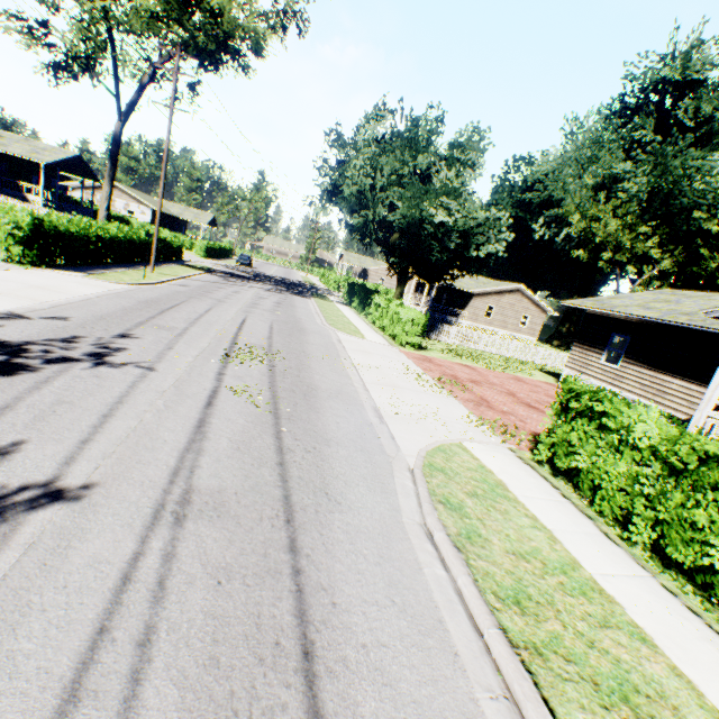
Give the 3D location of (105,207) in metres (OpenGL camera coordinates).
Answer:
(-17.05, 10.20, -24.09)

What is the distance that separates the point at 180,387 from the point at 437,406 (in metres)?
6.82

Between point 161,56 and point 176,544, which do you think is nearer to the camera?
point 176,544

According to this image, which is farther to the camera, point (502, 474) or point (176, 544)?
point (502, 474)

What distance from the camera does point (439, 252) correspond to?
21.4 metres

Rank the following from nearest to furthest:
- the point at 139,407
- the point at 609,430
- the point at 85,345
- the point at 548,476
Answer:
the point at 139,407, the point at 609,430, the point at 548,476, the point at 85,345

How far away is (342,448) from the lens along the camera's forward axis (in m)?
6.63

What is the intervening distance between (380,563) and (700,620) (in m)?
4.18

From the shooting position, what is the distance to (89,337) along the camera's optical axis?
8758 millimetres

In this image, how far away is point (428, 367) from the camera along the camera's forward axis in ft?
52.0

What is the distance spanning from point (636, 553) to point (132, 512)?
729cm

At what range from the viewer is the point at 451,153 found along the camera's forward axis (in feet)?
77.2

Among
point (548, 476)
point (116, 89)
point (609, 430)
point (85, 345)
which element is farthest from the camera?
point (116, 89)

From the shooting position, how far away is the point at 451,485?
618 centimetres

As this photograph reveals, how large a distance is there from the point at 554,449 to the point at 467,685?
6670mm

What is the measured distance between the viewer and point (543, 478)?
748cm

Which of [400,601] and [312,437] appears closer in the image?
[400,601]

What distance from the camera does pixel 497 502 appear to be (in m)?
6.04

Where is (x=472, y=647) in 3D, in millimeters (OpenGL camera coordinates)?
(1102, -2813, -3510)

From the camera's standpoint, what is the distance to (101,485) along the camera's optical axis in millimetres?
4266

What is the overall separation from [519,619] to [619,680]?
0.93 metres

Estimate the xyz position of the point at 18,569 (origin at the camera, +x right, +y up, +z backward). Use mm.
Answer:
(-2942, -1808, -3102)

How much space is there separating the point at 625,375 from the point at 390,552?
681 inches
